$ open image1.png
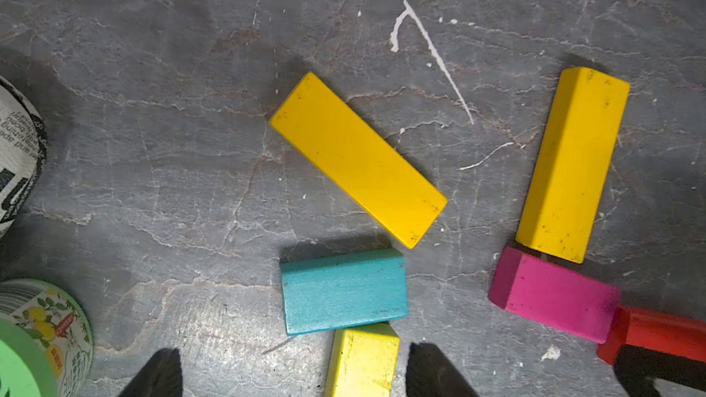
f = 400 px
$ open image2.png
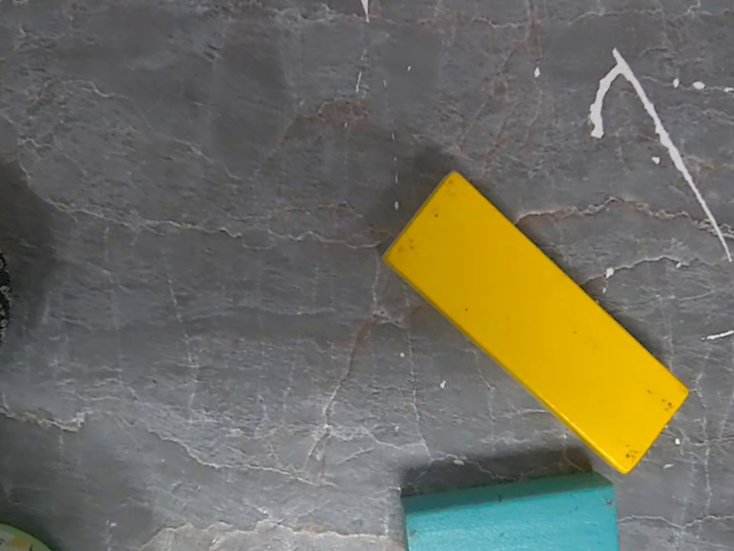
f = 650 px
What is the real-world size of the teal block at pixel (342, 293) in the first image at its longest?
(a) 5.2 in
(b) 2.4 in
(b) 2.4 in
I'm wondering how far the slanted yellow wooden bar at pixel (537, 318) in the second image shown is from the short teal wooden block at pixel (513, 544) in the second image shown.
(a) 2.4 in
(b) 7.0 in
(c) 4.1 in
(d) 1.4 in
(a) 2.4 in
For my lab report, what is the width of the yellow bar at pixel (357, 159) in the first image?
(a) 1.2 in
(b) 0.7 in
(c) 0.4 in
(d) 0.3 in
(a) 1.2 in
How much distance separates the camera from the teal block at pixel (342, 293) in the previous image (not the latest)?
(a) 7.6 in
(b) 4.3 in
(a) 7.6 in
